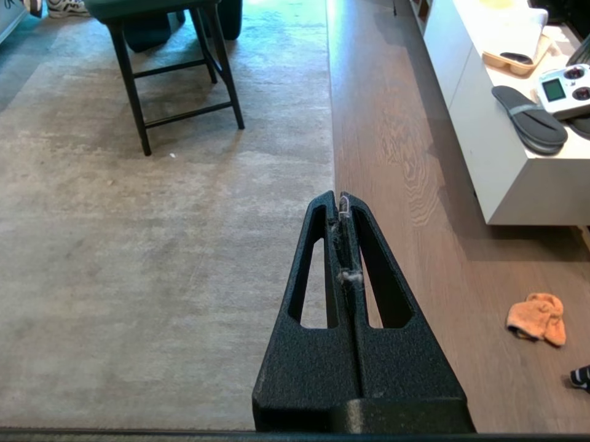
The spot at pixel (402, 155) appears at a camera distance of 1.6 m.
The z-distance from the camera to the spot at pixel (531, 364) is 1.1 m.
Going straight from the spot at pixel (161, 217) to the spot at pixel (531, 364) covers 1.3 m.
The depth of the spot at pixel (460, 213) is 1.4 m.
